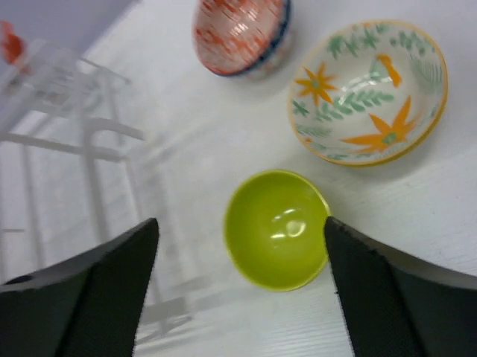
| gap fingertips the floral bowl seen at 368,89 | 0.203m |
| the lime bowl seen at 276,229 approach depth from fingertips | 0.076m |
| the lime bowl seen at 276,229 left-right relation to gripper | Right |
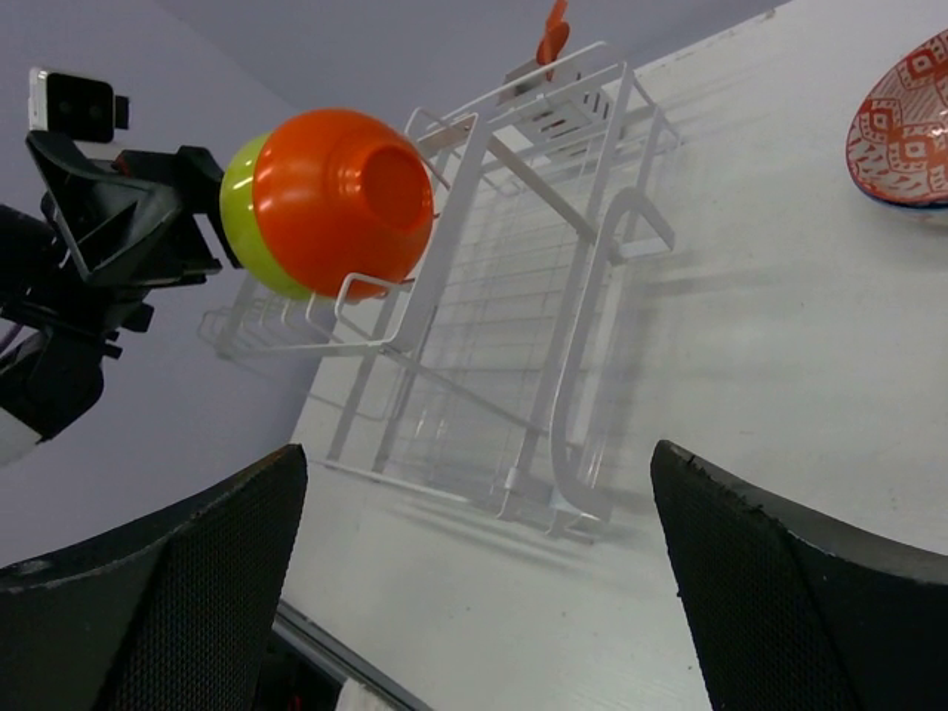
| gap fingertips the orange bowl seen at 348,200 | 0.193m |
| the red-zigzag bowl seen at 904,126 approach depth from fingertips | 0.273m |
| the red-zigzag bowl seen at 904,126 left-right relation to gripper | Right |
